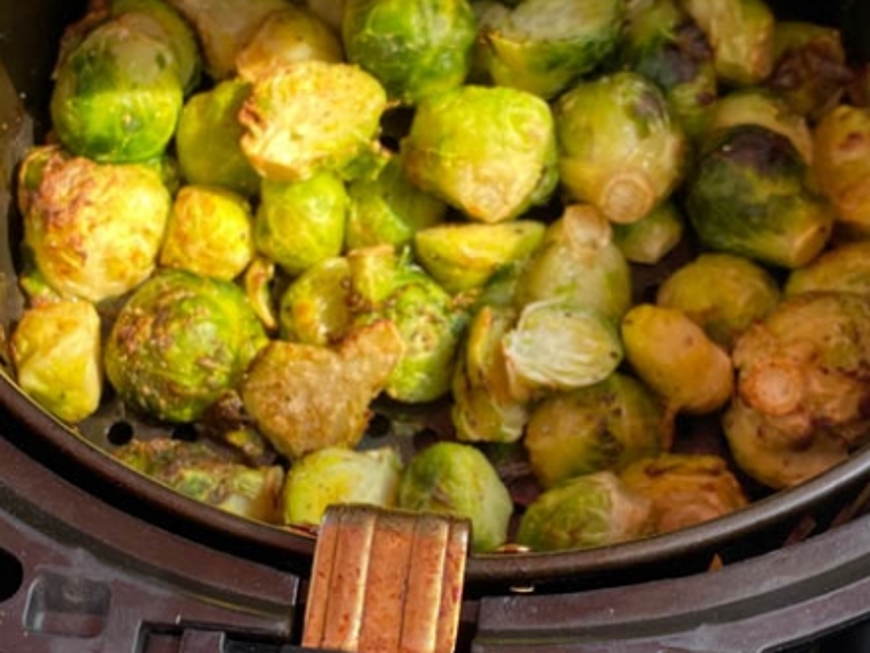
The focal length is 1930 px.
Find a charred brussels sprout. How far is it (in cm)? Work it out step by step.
Position in the image: (182, 345)
Edges: (119, 394), (246, 295)
Size in pixels = sqrt((246 - 119)**2 + (394 - 295)**2) = 161 px
Physical size ~ 2.8 cm
Depth = focal length * physical size / size in pixels = 1930 * 2.8 / 161 = 33.6 cm
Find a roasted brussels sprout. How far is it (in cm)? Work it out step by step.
Position in the image: (321, 388)
Edges: (256, 424), (402, 343)
Size in pixels = sqrt((402 - 256)**2 + (424 - 343)**2) = 167 px
Physical size ~ 2.9 cm
Depth = focal length * physical size / size in pixels = 1930 * 2.9 / 167 = 33.5 cm
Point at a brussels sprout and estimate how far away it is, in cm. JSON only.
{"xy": [815, 374], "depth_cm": 32.3}
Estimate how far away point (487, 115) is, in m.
0.349
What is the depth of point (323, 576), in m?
0.231
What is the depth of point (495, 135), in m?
0.348
